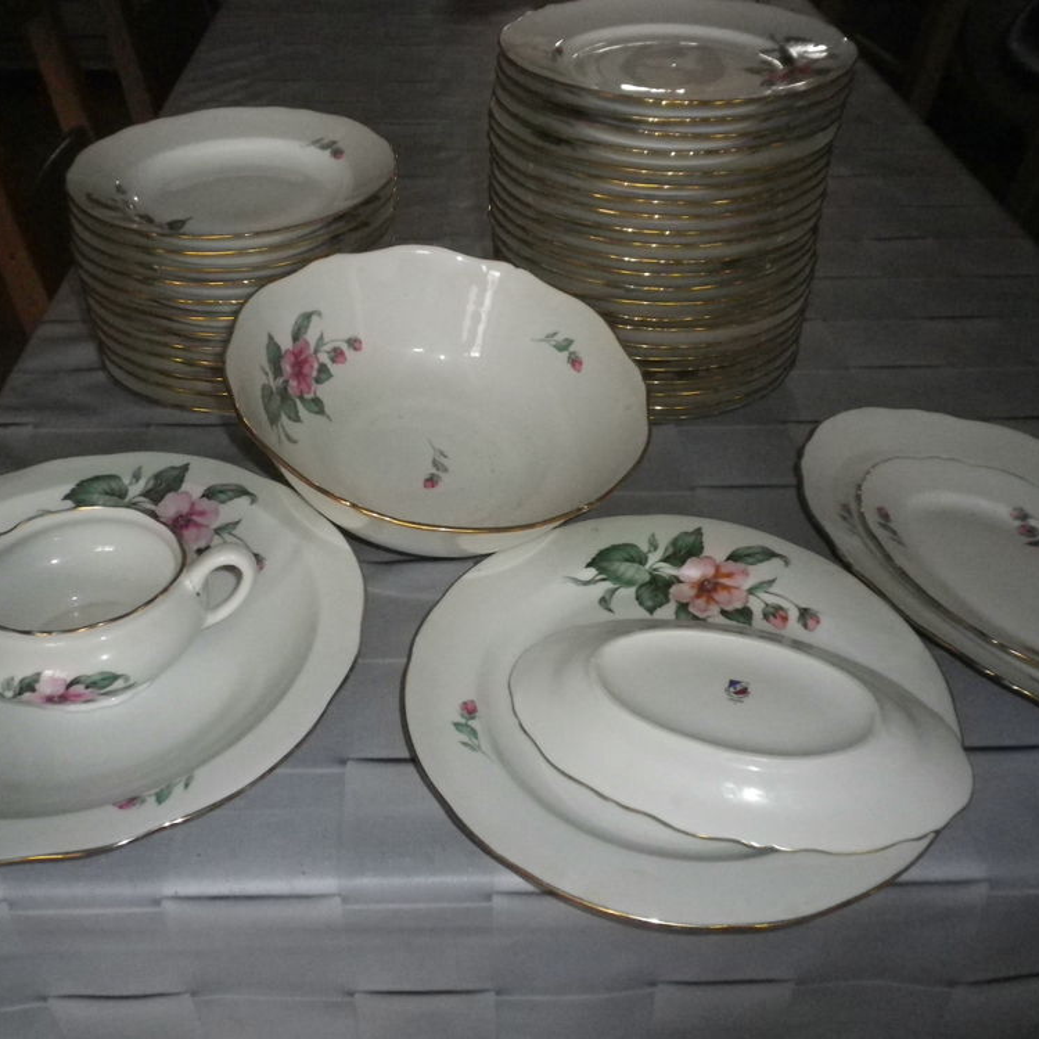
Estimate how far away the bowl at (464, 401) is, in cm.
71.8
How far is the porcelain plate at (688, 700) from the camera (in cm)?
63.7
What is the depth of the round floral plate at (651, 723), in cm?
63.7
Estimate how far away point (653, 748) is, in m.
0.62
